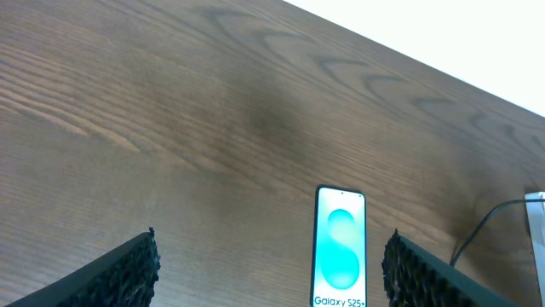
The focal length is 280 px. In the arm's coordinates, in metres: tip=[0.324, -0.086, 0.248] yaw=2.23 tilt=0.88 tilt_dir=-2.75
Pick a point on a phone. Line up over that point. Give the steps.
Phone: pixel (339, 251)
Spot straight below the gripper: (207, 260)
Gap right in the image ≈ 0.169 m
Gap up in the image ≈ 0.014 m
Image right, in the arm's axes = (cos(yaw), sin(yaw)) = (cos(2.23), sin(2.23)) = (-0.612, 0.790)
Image up, in the arm's axes = (-sin(yaw), cos(yaw)) = (-0.790, -0.612)
Move = gap right × image right + gap up × image up = 0.169 × (-0.612, 0.790) + 0.014 × (-0.790, -0.612) = (-0.114, 0.125) m
Target = tip + move = (0.324, -0.086) + (-0.114, 0.125) = (0.210, 0.039) m
Distance to move = √((-0.114)² + 0.125²) = 0.169 m
Already lined up (within 0.02 m)? 0.169 ≥ 0.02, so no
